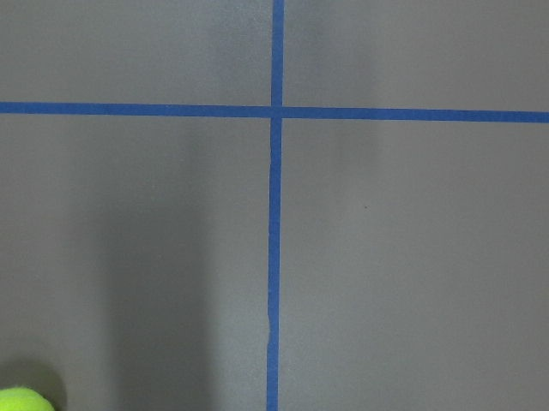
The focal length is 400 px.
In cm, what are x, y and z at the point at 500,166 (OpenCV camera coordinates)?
(20.9, -3.5, 36.6)

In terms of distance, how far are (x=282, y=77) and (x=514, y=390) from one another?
0.363 m

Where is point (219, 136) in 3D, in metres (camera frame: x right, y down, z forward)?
(-0.050, -0.061, 0.357)

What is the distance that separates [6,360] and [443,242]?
0.408m

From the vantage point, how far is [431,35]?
1.190 feet

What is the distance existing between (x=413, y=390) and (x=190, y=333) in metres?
0.211

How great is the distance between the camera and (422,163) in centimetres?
36.3

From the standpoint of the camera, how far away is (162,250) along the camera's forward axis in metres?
0.356

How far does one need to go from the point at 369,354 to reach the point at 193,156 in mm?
242

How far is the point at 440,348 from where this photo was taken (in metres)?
0.366

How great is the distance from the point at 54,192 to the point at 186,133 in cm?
12.8

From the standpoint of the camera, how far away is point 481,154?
36.5cm

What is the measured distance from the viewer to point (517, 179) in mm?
366

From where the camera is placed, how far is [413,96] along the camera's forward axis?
1.189 ft

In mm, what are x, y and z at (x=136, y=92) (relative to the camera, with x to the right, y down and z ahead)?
(-123, -100, 354)

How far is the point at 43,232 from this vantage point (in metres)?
0.351

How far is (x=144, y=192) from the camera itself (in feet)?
1.164

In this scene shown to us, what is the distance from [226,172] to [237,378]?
7.36 inches
